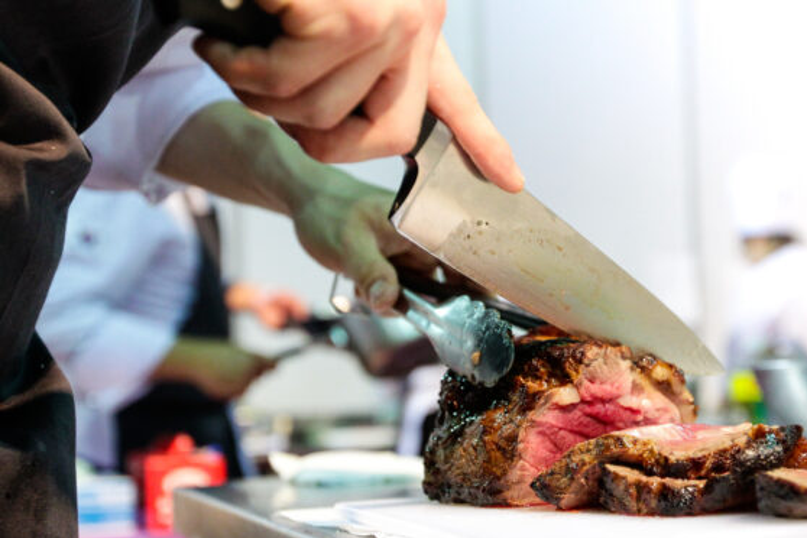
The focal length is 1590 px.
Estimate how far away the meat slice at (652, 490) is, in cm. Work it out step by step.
Edge pixels: (600, 486), (703, 502)
Real size ≈ 4.1 cm
Size in pixels = √((703 − 600)² + (502 − 486)²) = 104 px
Depth = focal length × real size ÷ size in pixels = 1590 × 4.1 ÷ 104 = 62.7 cm
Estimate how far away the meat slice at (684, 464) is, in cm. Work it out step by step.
Edge pixels: (552, 466), (782, 466)
Real size ≈ 9.1 cm
Size in pixels = 782 − 552 = 230 px
Depth = focal length × real size ÷ size in pixels = 1590 × 9.1 ÷ 230 = 62.9 cm
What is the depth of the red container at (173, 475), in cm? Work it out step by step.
Edge pixels: (170, 437), (170, 533)
Real size ≈ 7.9 cm
Size in pixels = 533 − 437 = 96 px
Depth = focal length × real size ÷ size in pixels = 1590 × 7.9 ÷ 96 = 130.8 cm
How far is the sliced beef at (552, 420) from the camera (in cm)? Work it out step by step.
Edge pixels: (425, 494), (681, 371)
Real size ≈ 12.6 cm
Size in pixels = √((681 − 425)² + (494 − 371)²) = 284 px
Depth = focal length × real size ÷ size in pixels = 1590 × 12.6 ÷ 284 = 70.5 cm
